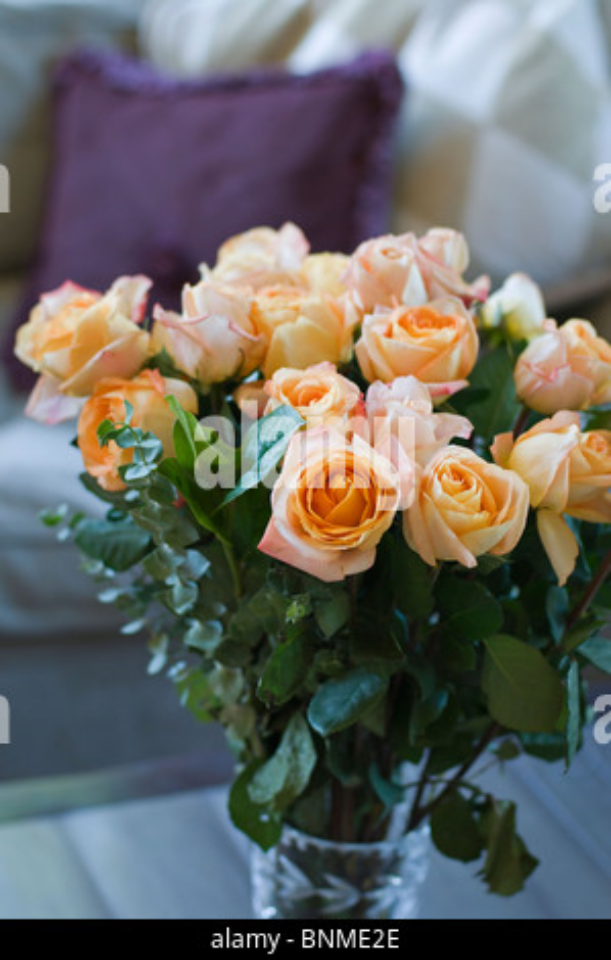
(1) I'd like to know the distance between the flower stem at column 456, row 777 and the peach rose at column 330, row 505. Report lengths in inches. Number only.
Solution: 10.8
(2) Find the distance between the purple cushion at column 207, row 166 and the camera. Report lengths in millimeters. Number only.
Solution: 1905
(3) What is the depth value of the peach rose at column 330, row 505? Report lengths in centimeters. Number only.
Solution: 84.9
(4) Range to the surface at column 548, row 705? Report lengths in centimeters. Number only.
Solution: 94.3
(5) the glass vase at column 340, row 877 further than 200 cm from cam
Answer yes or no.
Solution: no
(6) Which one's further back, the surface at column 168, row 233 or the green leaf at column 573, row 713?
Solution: surface at column 168, row 233
